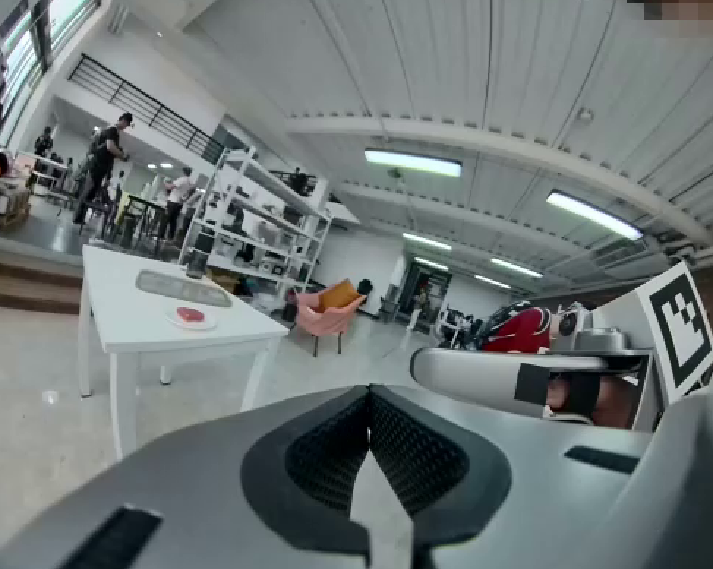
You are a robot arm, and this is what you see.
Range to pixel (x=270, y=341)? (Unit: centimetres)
I'd say 77.9cm.
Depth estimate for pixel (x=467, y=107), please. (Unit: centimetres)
159.8cm or so.
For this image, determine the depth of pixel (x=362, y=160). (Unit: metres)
3.360m from the camera.
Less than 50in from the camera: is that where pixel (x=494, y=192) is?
nope
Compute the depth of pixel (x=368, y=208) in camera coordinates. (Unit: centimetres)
Roughly 522.3cm.
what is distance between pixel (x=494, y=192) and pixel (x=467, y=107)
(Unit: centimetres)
Straight line: 151.2cm.
